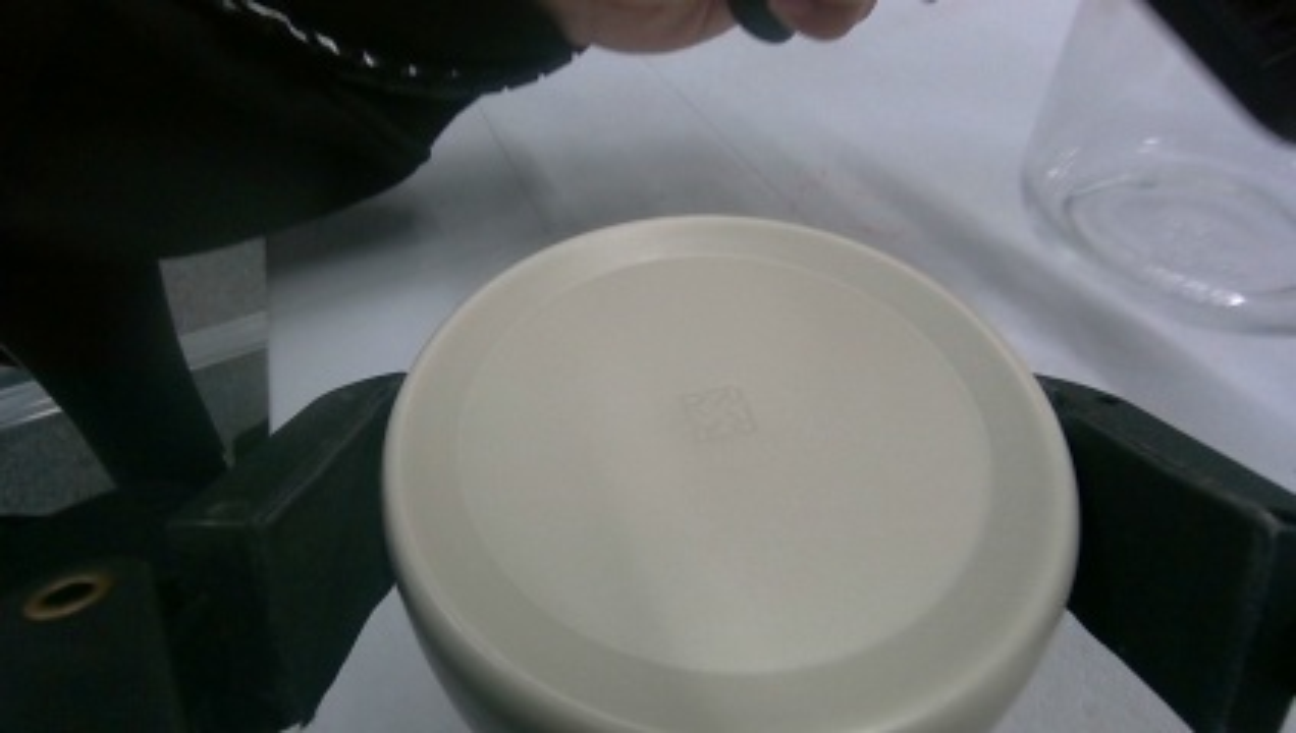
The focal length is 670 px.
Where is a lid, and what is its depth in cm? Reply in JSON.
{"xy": [719, 444], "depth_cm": 7.7}
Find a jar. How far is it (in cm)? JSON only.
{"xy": [1178, 215], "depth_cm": 24.7}
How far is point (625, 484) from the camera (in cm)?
7.4
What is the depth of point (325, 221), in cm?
28.0
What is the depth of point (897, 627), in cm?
6.3
